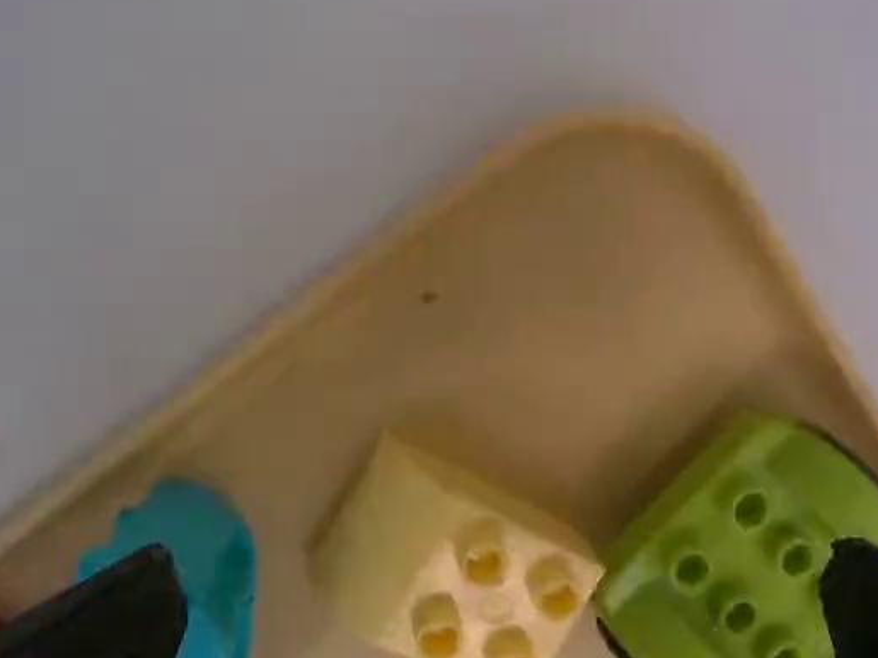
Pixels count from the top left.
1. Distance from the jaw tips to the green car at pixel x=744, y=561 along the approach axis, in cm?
approximately 3 cm
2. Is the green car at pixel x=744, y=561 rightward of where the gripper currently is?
yes
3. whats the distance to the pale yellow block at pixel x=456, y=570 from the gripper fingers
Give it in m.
approximately 0.03 m
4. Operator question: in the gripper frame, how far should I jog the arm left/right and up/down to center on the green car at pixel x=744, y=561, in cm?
right 5 cm / down 3 cm
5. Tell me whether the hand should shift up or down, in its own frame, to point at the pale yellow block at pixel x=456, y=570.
down
